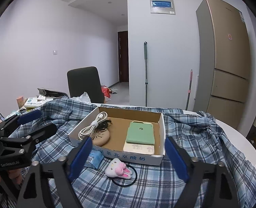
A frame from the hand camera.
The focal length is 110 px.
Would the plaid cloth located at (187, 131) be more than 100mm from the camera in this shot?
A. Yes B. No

A

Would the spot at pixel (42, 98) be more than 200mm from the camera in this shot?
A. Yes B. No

A

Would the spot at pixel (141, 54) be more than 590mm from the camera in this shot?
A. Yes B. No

A

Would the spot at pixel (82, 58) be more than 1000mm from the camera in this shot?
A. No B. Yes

B

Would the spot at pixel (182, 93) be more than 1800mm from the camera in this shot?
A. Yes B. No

B

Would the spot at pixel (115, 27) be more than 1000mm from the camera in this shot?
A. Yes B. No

A

